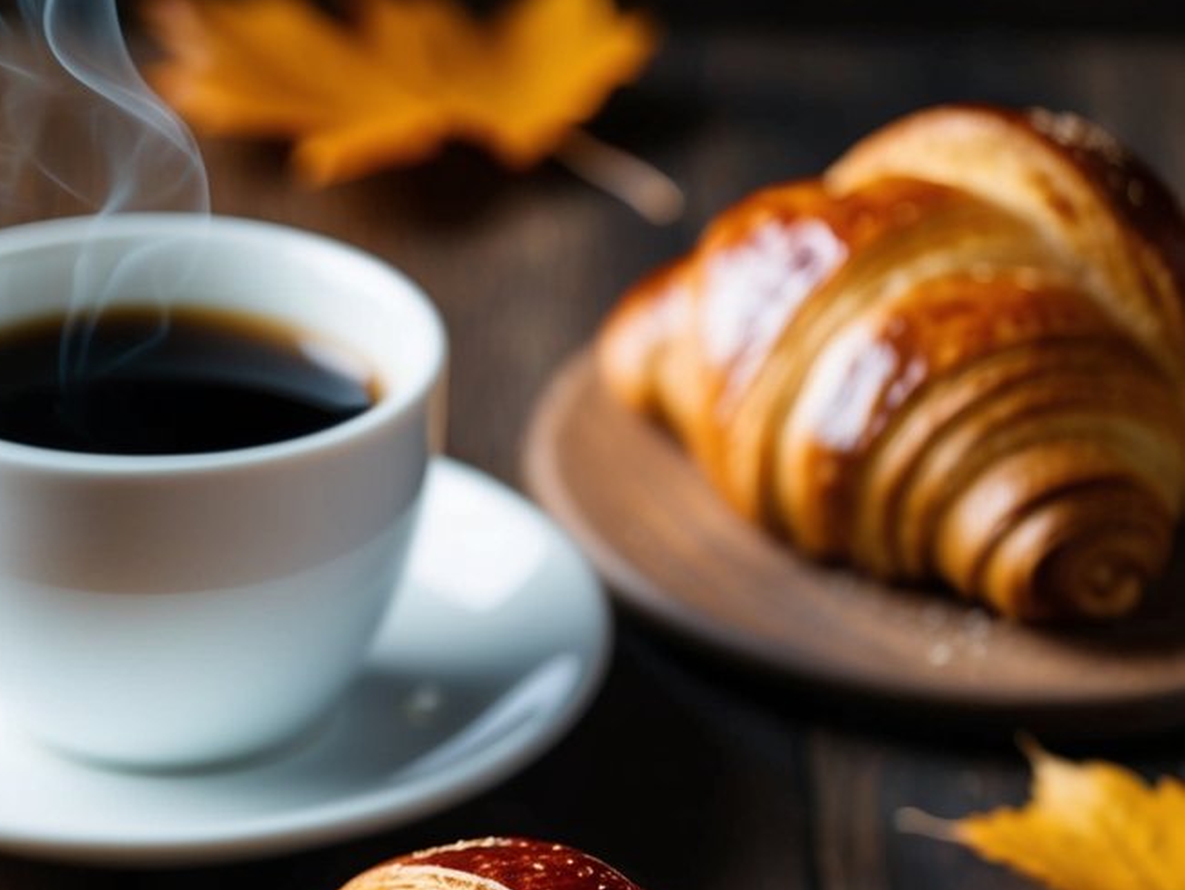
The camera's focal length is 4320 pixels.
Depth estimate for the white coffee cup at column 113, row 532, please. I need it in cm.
69.1 cm

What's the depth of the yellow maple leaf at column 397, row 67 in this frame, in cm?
94.4 cm

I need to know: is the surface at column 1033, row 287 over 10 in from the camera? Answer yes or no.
Yes

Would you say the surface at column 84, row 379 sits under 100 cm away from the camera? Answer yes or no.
Yes

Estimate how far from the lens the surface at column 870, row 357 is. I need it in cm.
77.8 cm

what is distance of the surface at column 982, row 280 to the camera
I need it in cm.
78.1 cm

